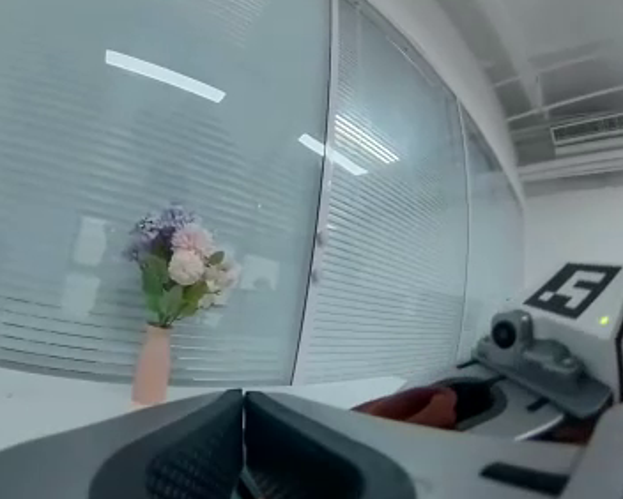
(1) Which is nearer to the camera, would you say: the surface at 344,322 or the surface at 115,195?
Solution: The surface at 115,195.
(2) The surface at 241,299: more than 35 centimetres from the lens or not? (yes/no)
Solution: yes
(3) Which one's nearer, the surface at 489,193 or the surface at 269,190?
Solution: It's the surface at 269,190.
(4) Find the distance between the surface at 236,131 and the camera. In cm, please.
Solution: It's 56.7 centimetres away.
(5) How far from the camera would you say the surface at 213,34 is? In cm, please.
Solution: It's about 53.6 centimetres away.
